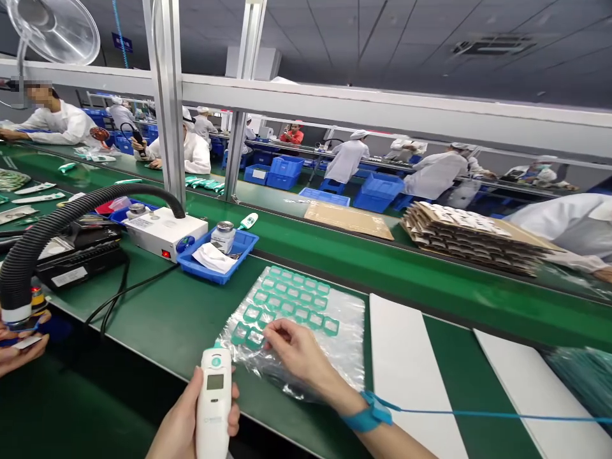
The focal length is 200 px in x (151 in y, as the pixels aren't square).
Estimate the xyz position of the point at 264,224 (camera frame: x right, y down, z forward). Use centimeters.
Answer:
(-15.5, -2.3, 72.9)

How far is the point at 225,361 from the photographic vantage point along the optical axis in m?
0.273

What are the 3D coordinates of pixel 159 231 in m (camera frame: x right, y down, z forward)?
(-0.339, 0.008, 0.396)

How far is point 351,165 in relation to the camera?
3432 millimetres

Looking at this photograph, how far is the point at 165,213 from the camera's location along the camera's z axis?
0.457 metres

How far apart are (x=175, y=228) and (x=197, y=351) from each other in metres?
0.329

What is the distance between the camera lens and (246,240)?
57.1cm

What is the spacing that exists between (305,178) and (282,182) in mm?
1070

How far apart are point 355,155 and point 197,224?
3437mm

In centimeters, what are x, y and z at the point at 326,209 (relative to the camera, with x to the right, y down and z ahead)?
(9.2, -13.5, 105.0)

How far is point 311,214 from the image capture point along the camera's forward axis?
921mm

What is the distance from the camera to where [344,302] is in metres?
0.489

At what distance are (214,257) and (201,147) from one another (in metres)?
1.125

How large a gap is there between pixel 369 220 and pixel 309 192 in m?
0.992

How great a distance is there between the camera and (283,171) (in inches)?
123.40

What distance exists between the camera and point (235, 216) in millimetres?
906

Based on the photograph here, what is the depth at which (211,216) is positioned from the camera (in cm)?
101.6
